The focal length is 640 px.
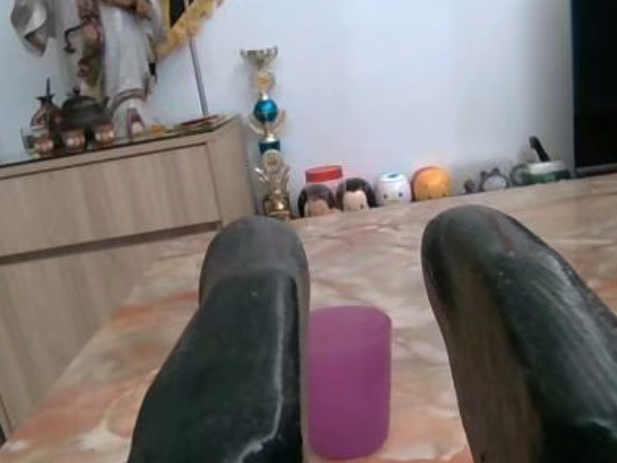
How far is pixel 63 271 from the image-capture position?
1.29 metres

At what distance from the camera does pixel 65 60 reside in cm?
152.4

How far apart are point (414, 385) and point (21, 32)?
138.0 centimetres

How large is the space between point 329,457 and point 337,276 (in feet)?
1.26

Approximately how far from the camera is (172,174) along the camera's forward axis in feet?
4.04

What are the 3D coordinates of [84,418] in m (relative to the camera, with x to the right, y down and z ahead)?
(-0.190, 0.157, 0.514)

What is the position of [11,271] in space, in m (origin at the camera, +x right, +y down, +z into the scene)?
(-0.622, 0.084, 1.285)

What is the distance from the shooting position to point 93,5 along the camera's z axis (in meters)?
1.47

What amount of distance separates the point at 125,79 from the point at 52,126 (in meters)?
0.24

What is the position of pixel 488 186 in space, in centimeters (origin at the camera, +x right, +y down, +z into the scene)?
(50.6, -12.5, 180.4)

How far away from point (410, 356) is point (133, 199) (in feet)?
2.79

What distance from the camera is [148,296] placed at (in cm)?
81.4

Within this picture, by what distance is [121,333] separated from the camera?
27.65 inches

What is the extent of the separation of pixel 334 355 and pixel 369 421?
0.185 feet

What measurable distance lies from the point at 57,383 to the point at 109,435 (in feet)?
0.46

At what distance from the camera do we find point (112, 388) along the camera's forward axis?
0.56m

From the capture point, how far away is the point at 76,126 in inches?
51.01

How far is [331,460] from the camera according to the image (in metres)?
0.41
